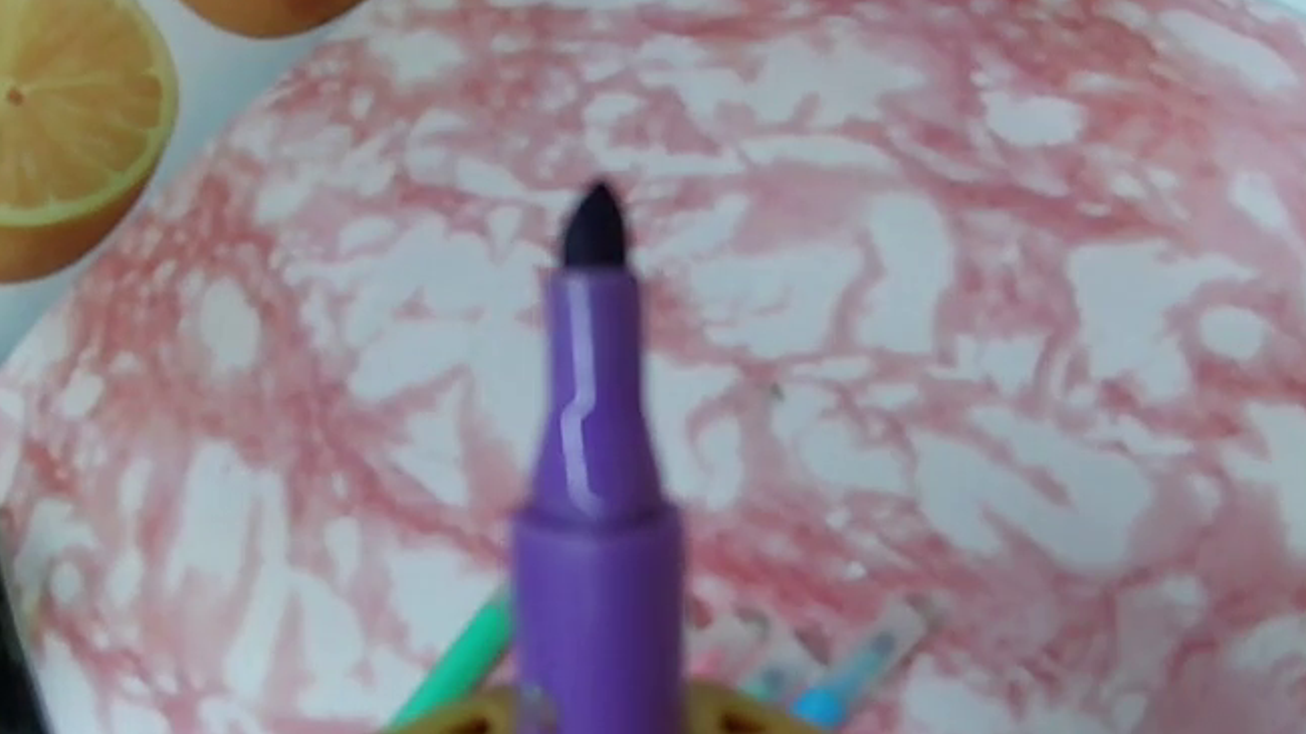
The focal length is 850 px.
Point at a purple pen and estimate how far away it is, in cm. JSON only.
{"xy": [597, 545], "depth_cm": 6.1}
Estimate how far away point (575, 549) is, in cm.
6.2
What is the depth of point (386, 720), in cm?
26.8
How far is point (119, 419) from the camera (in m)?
0.42
